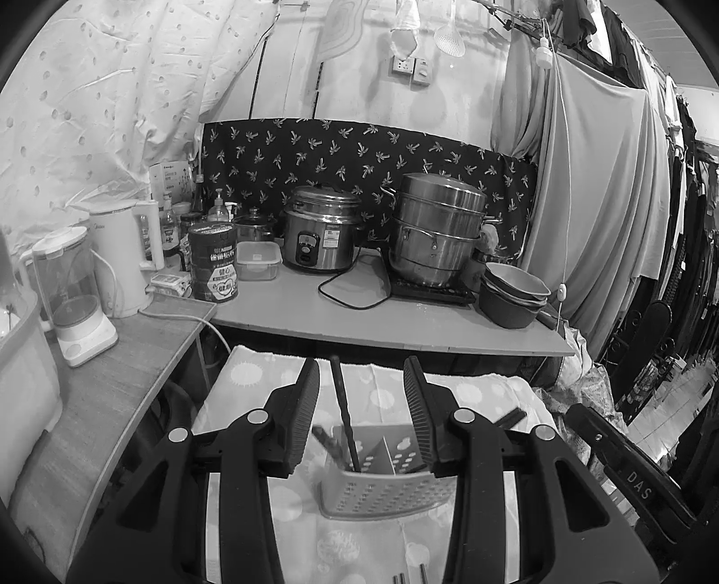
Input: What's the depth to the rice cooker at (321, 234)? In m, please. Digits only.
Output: 0.809
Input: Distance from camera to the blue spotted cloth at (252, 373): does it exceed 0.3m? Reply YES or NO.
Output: YES
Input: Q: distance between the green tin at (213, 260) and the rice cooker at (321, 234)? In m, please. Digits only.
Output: 0.340
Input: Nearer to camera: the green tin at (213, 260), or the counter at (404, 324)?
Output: green tin
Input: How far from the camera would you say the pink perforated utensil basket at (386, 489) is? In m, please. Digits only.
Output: 0.225
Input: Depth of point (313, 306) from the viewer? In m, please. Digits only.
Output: 0.699
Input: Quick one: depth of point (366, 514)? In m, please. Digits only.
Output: 0.260
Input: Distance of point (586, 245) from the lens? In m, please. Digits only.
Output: 0.946
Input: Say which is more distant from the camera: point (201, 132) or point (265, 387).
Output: point (201, 132)
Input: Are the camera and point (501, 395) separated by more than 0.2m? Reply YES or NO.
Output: YES
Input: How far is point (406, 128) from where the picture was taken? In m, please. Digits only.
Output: 1.020
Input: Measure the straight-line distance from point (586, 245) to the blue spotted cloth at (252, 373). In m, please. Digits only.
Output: 1.378
